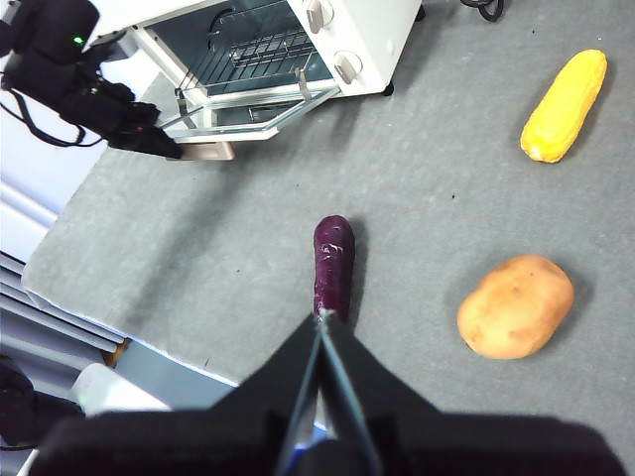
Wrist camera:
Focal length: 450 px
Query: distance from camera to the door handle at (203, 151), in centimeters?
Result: The depth is 57.9 centimeters.
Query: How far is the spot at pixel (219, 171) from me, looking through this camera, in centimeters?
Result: Estimated at 69.7 centimeters.
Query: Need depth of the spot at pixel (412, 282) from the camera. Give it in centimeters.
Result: 44.0 centimeters, roughly.
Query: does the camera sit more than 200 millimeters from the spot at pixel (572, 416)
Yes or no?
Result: yes
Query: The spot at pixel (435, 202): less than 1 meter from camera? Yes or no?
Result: yes
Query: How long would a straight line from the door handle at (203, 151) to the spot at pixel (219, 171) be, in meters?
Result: My estimate is 0.118 meters.
